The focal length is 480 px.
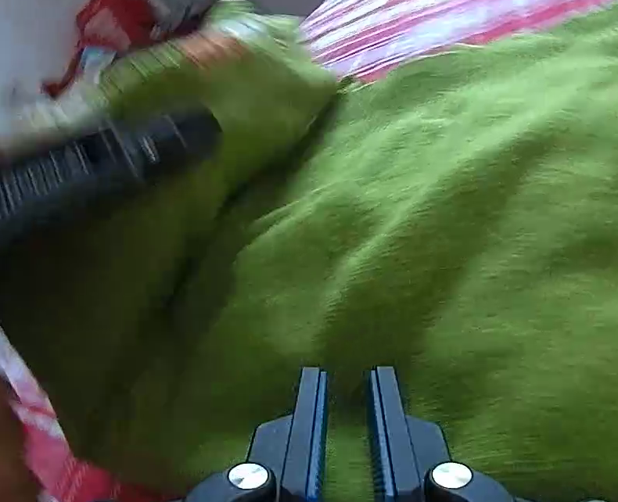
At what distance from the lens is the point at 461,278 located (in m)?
0.122

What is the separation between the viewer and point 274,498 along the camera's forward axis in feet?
0.250

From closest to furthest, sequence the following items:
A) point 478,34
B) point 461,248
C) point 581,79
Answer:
point 461,248 → point 581,79 → point 478,34

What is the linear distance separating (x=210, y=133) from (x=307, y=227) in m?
0.053

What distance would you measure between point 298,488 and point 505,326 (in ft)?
0.203

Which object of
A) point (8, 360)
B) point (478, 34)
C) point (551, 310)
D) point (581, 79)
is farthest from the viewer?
point (8, 360)

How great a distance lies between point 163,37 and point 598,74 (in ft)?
6.497

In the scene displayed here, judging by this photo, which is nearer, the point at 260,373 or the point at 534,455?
the point at 534,455

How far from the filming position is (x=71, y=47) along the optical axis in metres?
1.955

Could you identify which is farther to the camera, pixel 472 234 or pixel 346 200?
pixel 346 200

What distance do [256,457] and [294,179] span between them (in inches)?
6.37

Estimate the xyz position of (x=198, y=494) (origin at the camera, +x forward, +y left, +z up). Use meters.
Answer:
(0.072, 0.019, -0.040)

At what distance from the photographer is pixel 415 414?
0.357 ft

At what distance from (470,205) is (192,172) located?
4.34 inches

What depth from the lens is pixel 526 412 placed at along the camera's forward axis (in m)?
0.089

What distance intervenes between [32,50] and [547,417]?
2351mm

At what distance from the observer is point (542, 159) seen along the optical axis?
13.2 cm

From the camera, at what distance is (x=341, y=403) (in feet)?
0.397

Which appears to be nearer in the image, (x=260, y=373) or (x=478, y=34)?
(x=260, y=373)

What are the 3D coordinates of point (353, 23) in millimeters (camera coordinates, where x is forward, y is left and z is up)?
(580, -54, 298)

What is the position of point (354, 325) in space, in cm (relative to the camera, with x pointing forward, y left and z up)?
(12.7, -1.2, -2.0)

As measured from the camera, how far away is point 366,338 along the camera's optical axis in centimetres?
12.5

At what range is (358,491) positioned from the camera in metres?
0.098
